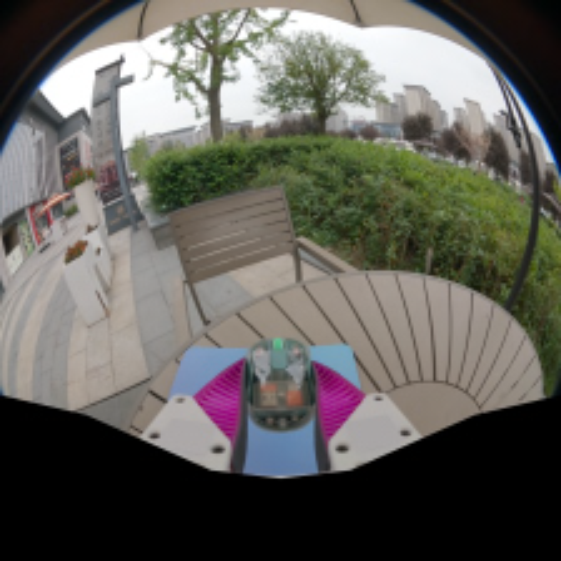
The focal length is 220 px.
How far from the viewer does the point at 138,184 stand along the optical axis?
13.386 feet

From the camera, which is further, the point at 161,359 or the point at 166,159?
the point at 166,159

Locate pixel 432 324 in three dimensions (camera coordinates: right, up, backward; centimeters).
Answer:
(27.3, -8.1, -32.0)

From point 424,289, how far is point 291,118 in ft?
20.866

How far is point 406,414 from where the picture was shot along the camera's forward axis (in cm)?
20.6

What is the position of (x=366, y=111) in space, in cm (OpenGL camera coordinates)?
(258.7, 504.7, -468.5)

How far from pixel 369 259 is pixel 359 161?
1371mm

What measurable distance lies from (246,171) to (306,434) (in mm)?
3463

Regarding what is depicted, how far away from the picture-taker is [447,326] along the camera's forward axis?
30.7cm

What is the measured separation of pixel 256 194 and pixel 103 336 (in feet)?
5.568

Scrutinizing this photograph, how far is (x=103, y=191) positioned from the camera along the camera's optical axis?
3.311 metres

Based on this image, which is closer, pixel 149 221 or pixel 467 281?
pixel 467 281

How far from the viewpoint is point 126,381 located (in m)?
1.021

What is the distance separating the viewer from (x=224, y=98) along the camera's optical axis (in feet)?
12.516

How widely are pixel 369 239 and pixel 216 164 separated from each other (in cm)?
239.2

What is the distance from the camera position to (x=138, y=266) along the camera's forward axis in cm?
229.1

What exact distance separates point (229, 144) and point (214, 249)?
2855 mm

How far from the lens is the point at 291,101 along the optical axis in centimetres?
452.2

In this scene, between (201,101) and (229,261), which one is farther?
(201,101)

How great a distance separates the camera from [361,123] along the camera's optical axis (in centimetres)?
506.6

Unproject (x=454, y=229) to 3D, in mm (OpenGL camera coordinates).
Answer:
(1214, 352, -1131)

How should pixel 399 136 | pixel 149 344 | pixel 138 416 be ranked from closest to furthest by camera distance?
pixel 138 416 < pixel 149 344 < pixel 399 136

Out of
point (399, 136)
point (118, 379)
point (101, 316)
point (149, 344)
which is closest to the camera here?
point (118, 379)
